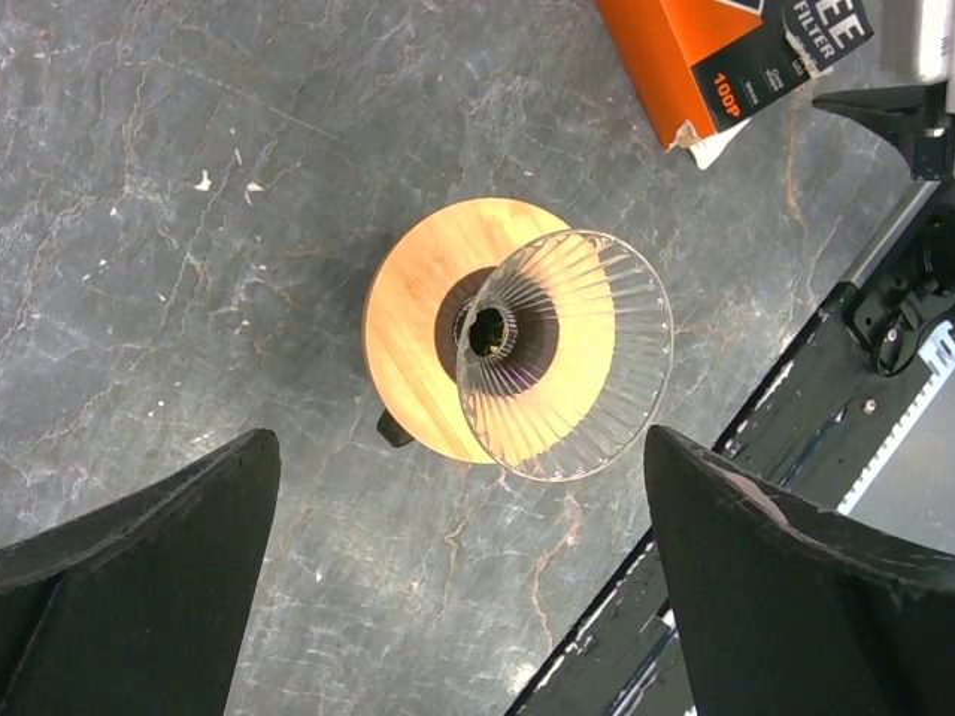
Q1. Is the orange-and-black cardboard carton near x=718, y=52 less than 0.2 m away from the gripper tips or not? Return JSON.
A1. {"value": false}

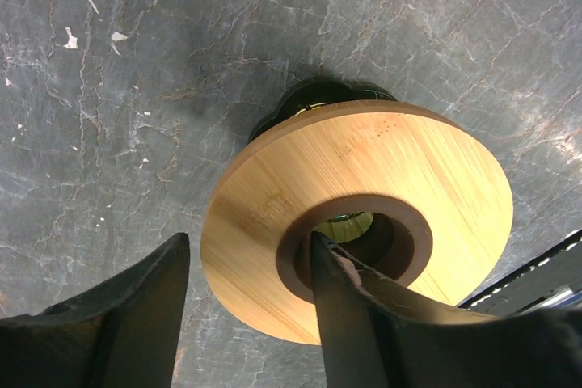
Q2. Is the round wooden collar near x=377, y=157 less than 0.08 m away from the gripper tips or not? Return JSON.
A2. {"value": true}

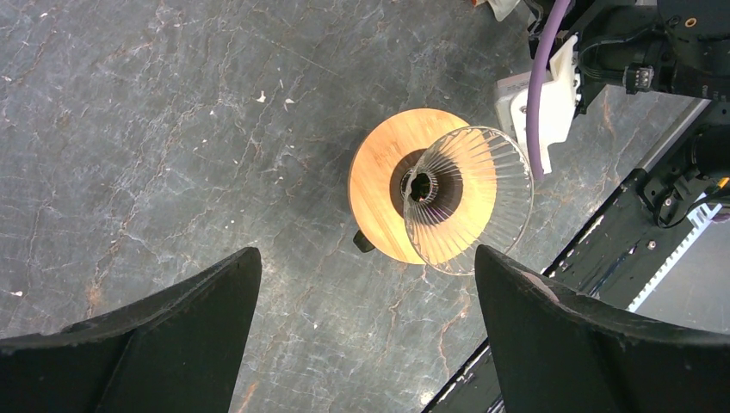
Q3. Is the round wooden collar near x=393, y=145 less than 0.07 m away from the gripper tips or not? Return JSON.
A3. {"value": false}

